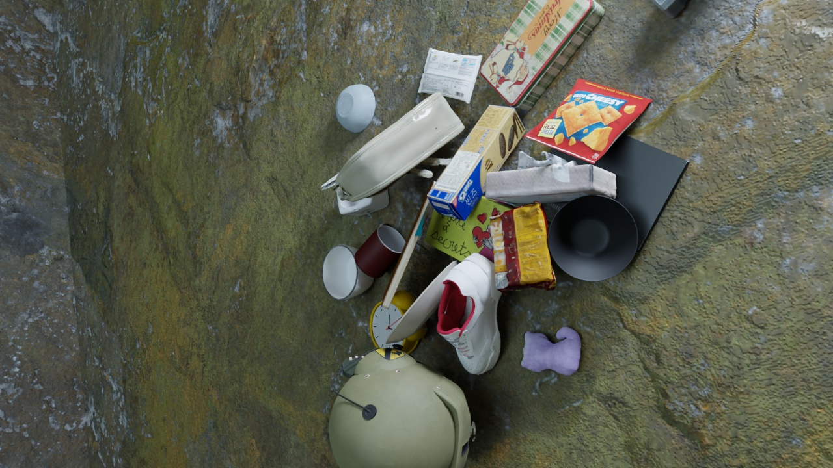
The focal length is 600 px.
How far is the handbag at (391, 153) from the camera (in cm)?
109.2
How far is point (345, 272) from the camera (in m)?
1.230
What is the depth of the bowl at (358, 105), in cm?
130.1
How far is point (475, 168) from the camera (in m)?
0.969
